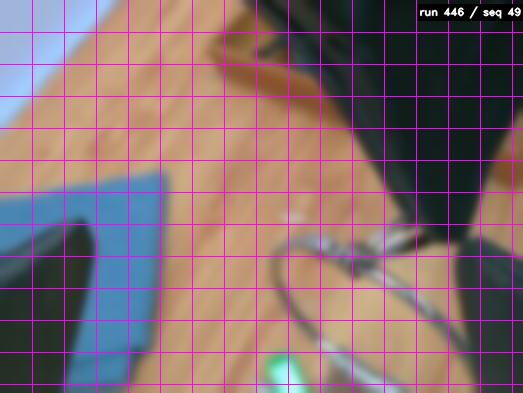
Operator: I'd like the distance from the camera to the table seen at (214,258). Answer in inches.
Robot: approx. 23.2 inches
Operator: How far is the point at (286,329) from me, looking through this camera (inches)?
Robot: approx. 20.8 inches
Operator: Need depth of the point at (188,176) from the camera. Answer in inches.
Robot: approx. 25.9 inches
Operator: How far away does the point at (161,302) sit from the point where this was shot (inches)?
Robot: approx. 22.8 inches
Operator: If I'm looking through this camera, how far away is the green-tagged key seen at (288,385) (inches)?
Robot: approx. 19.4 inches
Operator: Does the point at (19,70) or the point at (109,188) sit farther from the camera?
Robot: the point at (19,70)
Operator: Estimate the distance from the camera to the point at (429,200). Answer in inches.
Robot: approx. 7.4 inches
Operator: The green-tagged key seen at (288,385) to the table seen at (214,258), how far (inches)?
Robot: approx. 5.6 inches
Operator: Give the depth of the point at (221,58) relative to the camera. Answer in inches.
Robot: approx. 27.5 inches
